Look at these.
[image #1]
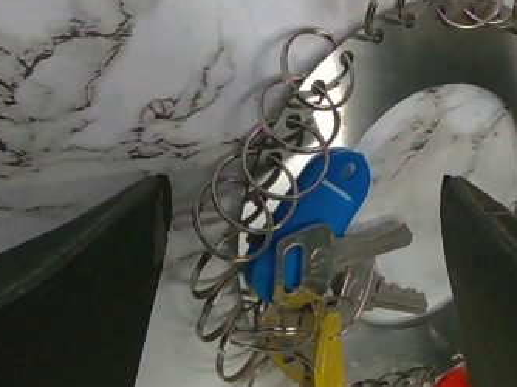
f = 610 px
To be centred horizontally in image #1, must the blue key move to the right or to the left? Left
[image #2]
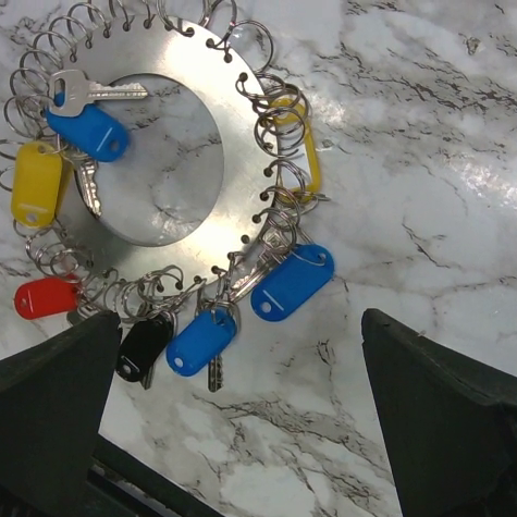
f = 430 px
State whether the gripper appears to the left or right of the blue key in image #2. Right
